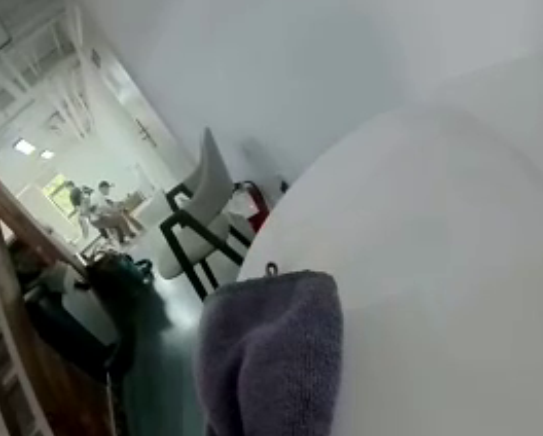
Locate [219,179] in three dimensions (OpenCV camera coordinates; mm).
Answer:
(-211, -157, 1289)

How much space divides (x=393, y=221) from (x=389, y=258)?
37mm

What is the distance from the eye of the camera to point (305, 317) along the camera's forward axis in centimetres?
10.5

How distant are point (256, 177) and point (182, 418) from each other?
4.113 feet

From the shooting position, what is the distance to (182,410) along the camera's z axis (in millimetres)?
1224

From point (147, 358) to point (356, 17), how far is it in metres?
1.898

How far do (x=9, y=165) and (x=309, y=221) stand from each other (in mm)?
4868

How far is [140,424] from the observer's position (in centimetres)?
126.9

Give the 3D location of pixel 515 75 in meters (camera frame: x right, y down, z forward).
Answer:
(0.279, -0.186, 0.312)

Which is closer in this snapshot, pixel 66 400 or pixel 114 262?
pixel 66 400

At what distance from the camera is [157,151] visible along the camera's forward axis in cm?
317.0

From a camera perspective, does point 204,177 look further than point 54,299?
No

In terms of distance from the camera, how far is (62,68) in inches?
135.44

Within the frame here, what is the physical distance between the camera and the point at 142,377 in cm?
157.2

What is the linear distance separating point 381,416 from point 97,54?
3.163 metres

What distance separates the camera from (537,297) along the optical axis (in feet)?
0.340

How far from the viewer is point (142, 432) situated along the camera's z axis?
3.989 ft

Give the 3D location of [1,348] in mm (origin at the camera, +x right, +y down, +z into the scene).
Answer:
(-1232, 501, 1068)

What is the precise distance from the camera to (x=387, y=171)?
26.3 centimetres

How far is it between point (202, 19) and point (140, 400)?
69.85 inches

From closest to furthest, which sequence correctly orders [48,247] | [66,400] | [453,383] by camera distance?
[453,383]
[66,400]
[48,247]

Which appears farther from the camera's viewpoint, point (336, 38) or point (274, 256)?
point (336, 38)

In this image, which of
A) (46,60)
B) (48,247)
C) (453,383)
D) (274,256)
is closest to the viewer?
(453,383)
